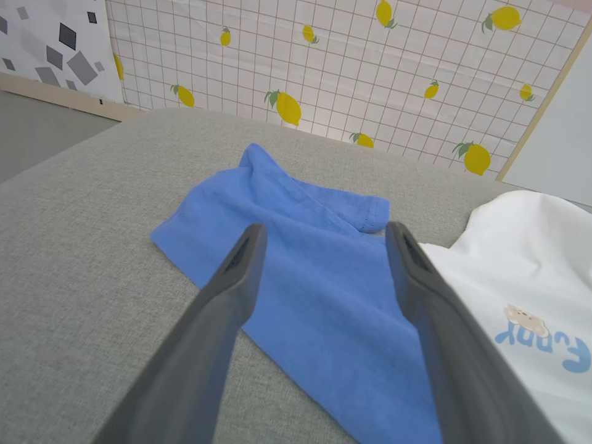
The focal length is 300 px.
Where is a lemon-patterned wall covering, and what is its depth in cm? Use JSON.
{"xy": [414, 79], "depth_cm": 79.8}
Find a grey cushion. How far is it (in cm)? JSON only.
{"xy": [55, 298], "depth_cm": 17.3}
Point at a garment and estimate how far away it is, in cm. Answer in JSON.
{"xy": [587, 301], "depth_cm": 21.7}
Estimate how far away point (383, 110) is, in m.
0.861
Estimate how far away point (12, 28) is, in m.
0.919
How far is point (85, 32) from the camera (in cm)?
88.3
